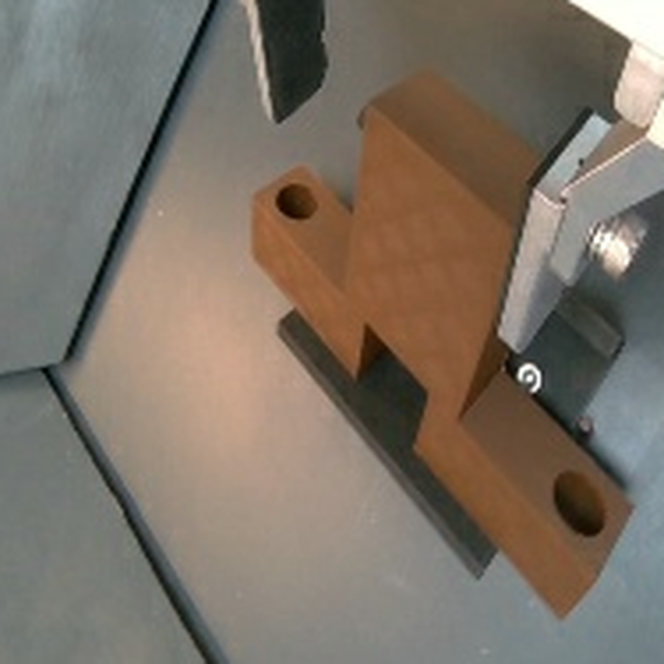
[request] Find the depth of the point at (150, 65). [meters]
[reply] That's 0.329 meters.
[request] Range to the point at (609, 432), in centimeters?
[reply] Looks like 21.9 centimeters.
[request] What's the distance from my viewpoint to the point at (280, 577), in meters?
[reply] Close to 0.298 meters.
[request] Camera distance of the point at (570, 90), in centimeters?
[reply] Roughly 22.9 centimeters.
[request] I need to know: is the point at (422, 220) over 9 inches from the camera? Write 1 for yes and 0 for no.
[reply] 0
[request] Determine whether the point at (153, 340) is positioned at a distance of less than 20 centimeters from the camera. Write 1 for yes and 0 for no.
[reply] 0
